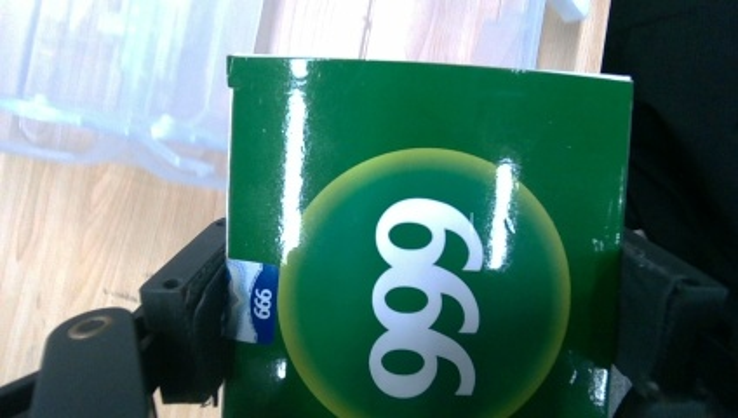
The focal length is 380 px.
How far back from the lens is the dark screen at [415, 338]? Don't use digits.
Dark screen not visible
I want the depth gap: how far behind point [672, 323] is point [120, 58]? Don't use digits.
Twenty-three centimetres
